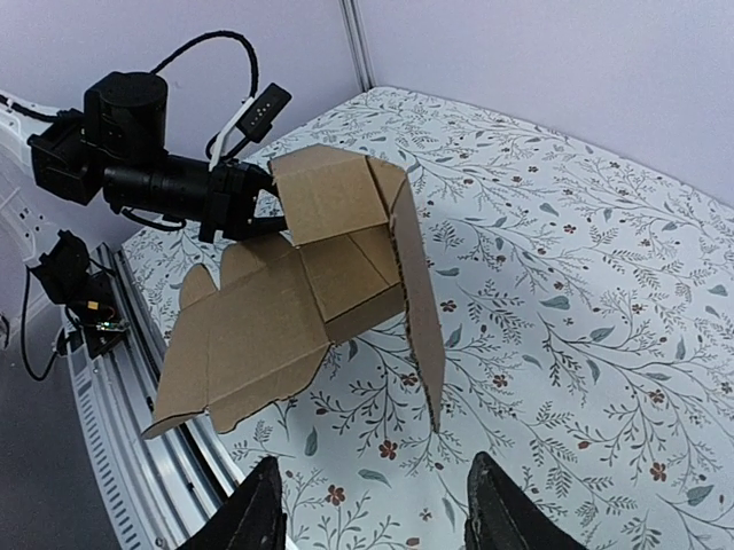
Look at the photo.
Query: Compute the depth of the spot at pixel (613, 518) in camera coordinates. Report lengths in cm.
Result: 23.5
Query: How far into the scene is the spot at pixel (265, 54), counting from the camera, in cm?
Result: 72.7
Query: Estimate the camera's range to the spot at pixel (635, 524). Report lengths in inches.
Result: 8.8
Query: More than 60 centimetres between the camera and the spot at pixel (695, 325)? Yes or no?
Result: no
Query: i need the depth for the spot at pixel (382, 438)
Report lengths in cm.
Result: 33.5
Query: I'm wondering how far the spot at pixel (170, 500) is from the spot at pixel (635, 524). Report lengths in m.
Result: 0.435
